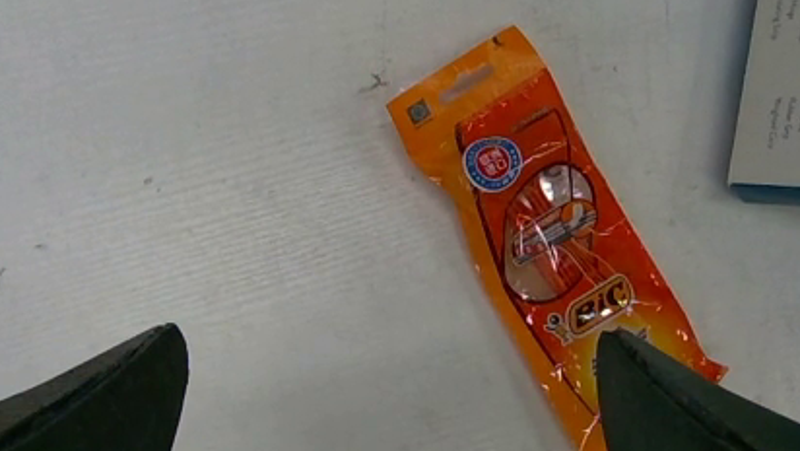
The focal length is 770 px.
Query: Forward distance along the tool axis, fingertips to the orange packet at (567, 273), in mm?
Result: 119 millimeters
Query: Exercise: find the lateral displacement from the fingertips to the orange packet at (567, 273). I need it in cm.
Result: 6.6 centimeters right
